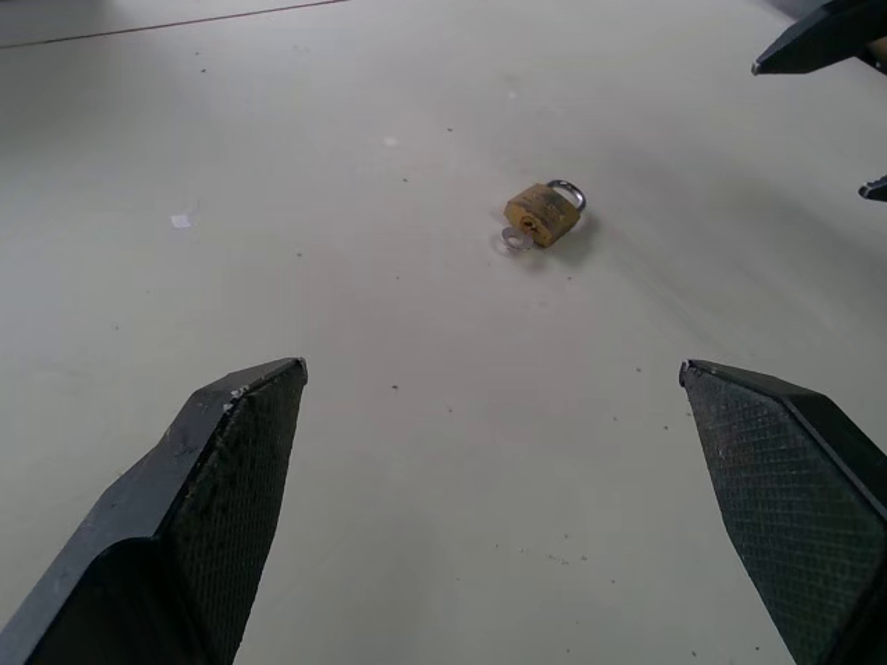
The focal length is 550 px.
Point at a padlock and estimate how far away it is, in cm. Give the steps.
Pixel: (545, 212)
Edges: (530, 187), (562, 236)
Apparent span = sqrt((562 - 530)^2 + (236 - 187)^2) = 59 px
True span ≈ 2.5 cm
Depth = focal length * true span / apparent span = 550 * 2.5 / 59 = 23.3 cm
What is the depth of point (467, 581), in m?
0.123
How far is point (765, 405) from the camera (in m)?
0.076
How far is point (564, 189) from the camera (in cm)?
24.8
